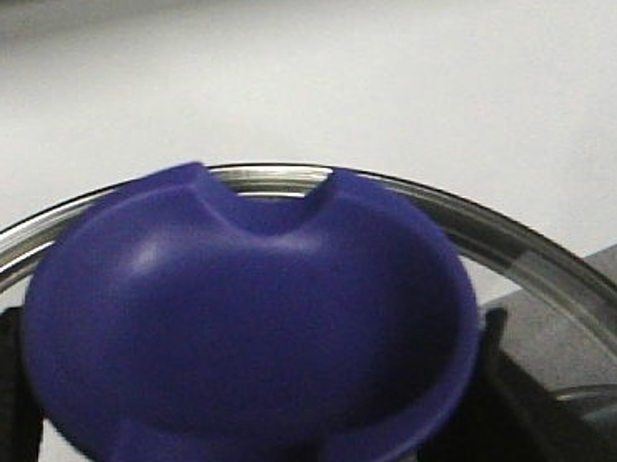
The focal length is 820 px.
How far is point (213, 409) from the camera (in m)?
0.097
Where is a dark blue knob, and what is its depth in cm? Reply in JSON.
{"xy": [240, 351], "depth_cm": 10.3}
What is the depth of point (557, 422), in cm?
8.4
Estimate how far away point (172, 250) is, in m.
0.112
